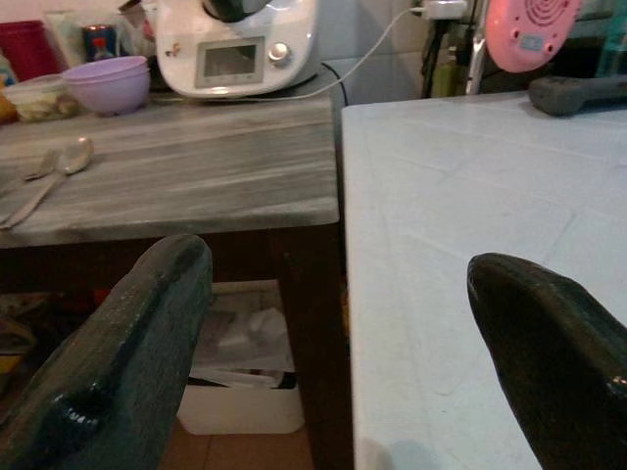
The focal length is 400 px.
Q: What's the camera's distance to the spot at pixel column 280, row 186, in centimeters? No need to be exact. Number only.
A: 37
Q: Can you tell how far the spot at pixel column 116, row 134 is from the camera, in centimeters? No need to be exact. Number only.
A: 59
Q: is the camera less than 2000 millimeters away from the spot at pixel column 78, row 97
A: yes
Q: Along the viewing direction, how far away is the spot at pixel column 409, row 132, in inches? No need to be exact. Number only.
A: 19
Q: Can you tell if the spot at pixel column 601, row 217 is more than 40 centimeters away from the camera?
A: no
